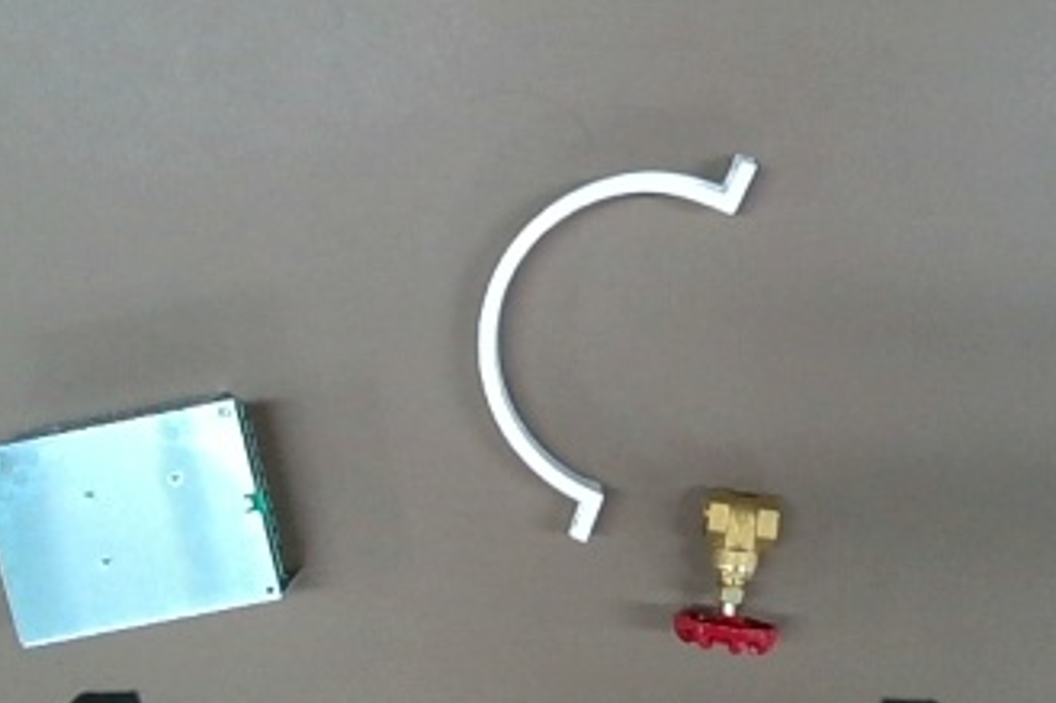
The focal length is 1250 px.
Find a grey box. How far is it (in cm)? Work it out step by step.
Pixel: (133, 521)
Opposite edges: (110, 421), (148, 620)
Size in pixels = sqrt((148 - 110)^2 + (620 - 421)^2) = 203 px
Physical size ≈ 9.6 cm
Depth = focal length * physical size / size in pixels = 1250 * 9.6 / 203 = 59.1 cm
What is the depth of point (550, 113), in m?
0.598
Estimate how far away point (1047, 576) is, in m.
0.625
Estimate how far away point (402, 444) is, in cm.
61.6
